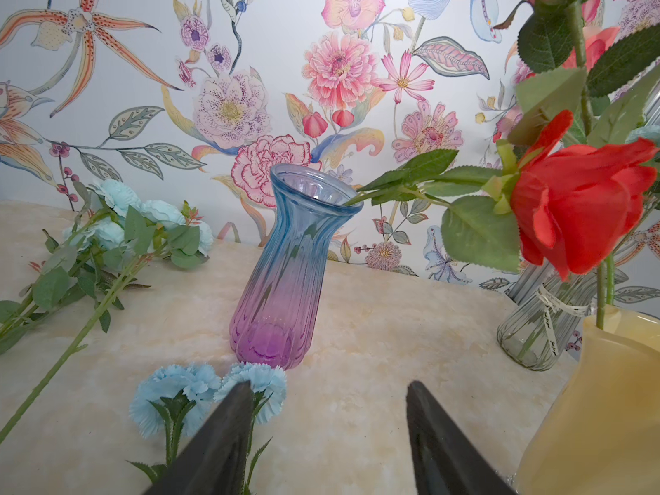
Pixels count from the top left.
[INFO] distance camera to the surface at <558, 226>: 5 inches
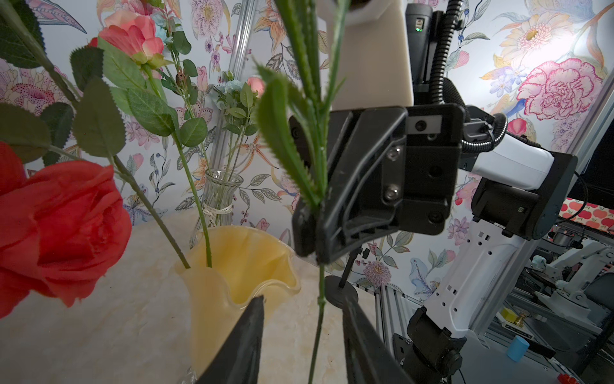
[INFO] distance camera to the yellow vase at <213, 306>: 9 inches
